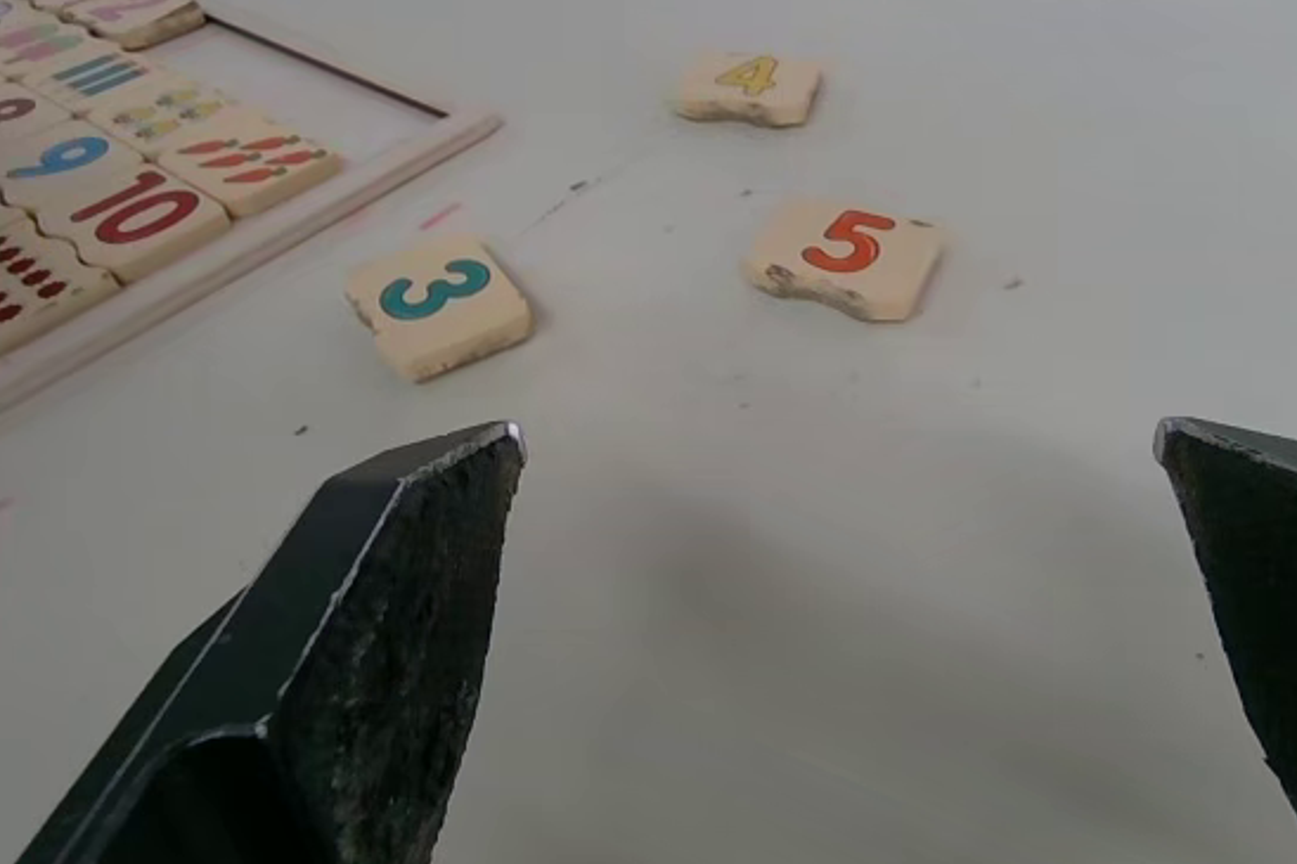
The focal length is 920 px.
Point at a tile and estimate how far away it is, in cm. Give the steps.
Location: (443, 308)
Endpoints: (373, 331), (508, 278)
Size in pixels = √((508 − 373)² + (331 − 278)²) = 145 px
Actual size ≈ 2.7 cm
Depth = focal length × actual size ÷ size in pixels = 920 × 2.7 ÷ 145 = 17.1 cm
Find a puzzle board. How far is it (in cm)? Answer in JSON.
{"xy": [396, 131], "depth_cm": 22.9}
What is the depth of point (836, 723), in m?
0.117
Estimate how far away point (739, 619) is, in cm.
12.8
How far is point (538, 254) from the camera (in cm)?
19.3
